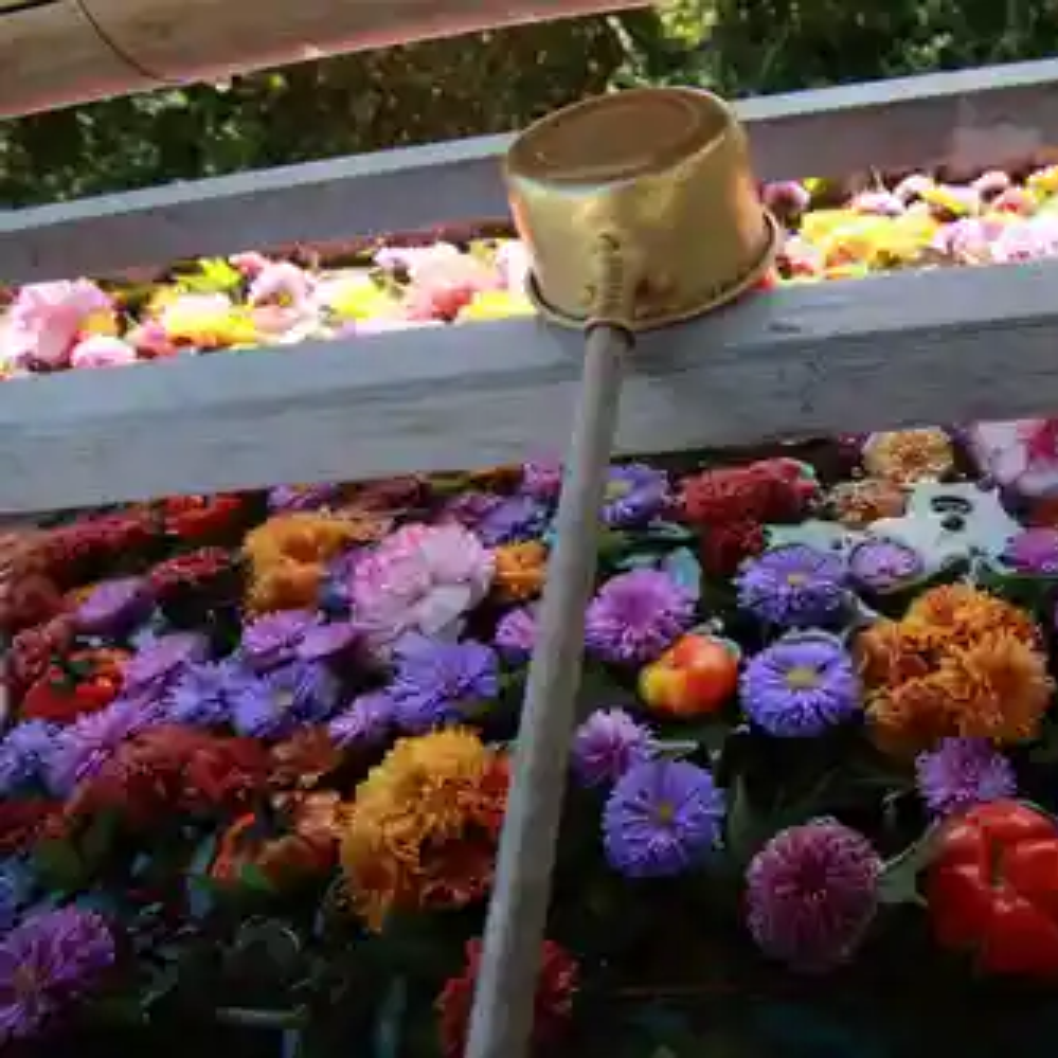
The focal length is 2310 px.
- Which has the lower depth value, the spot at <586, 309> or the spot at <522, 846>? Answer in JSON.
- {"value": "spot at <522, 846>"}
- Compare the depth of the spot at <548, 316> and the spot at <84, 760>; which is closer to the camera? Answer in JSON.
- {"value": "spot at <548, 316>"}
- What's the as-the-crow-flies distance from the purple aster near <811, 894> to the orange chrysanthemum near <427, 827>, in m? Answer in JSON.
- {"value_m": 0.128}
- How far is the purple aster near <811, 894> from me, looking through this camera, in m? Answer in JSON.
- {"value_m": 0.696}
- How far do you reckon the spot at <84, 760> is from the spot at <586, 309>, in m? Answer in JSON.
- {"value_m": 0.278}
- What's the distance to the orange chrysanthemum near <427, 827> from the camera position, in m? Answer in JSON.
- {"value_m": 0.733}
